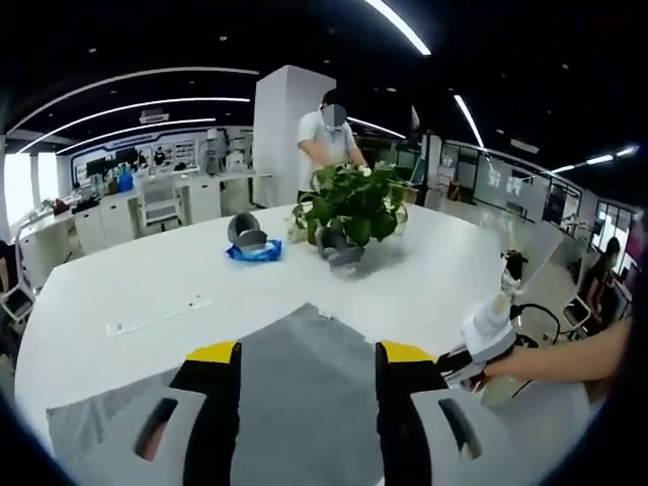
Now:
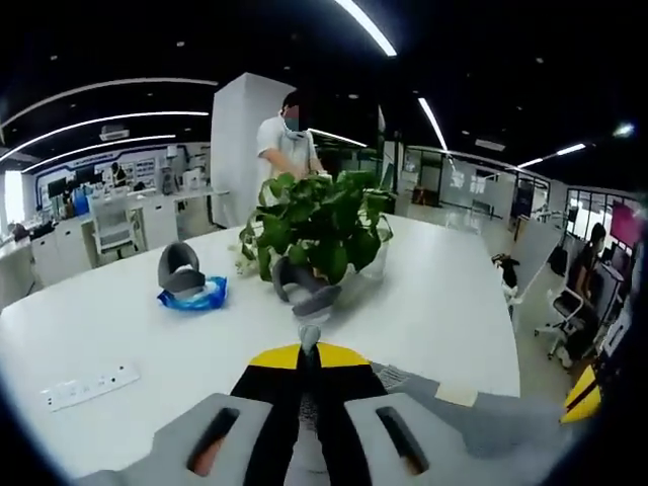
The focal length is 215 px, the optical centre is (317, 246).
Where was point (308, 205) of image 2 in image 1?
[347, 191]
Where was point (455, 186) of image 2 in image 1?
[491, 185]
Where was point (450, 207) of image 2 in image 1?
[484, 205]
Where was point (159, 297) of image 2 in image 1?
[227, 251]
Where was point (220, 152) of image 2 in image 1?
[261, 138]
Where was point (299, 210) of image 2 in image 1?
[339, 194]
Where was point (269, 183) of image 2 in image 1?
[317, 172]
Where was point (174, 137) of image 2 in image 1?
[214, 120]
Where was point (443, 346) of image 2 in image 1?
[436, 302]
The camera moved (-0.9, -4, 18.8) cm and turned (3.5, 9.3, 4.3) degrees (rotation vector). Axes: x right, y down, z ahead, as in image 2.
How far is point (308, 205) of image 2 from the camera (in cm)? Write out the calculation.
Same point in image 1: (347, 191)
Lens distortion: small
Corrected for the turn = (347, 191) rotated by (-3.5, -9.3, -4.3) degrees = (308, 204)
Disparity in y = 204 - 205 = -1 px, too small to triangulate
Estimated depth ≈ 43.9 cm
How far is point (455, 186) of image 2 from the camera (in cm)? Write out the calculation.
Same point in image 1: (491, 185)
Lens distortion: too large to triangulate
Estimated depth ≈ 520.6 cm
